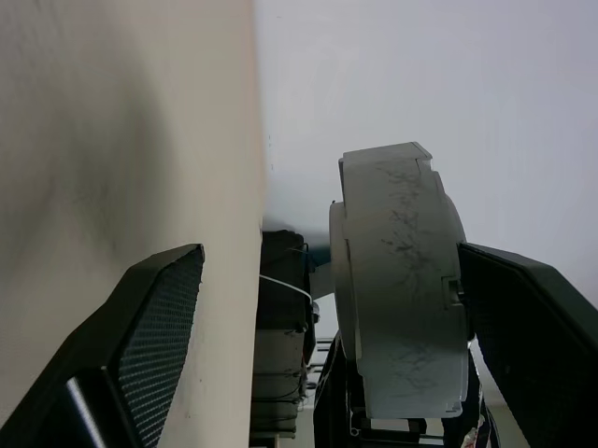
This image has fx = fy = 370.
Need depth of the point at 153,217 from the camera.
around 207 millimeters
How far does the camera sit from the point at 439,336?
around 94 millimeters
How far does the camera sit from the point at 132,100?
around 183 millimeters
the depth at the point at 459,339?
around 93 millimeters
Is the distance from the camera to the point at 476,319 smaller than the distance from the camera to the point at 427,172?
yes
